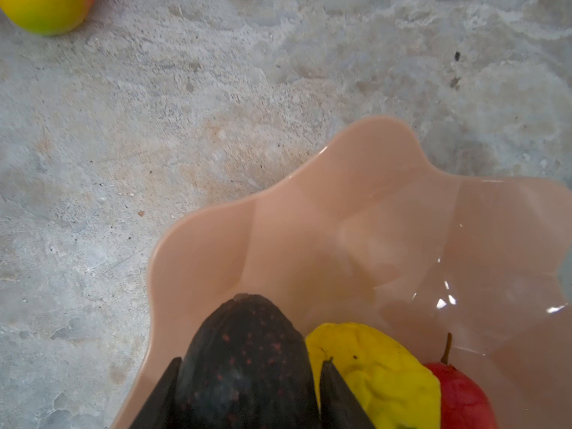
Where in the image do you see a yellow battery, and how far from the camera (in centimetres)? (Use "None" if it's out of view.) None
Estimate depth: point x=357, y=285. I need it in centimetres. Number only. 16.7
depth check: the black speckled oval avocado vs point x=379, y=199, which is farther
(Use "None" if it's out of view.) point x=379, y=199
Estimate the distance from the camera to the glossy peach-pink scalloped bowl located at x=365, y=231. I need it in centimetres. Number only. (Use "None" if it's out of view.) 16.0
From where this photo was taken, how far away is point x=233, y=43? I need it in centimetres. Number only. 17.1
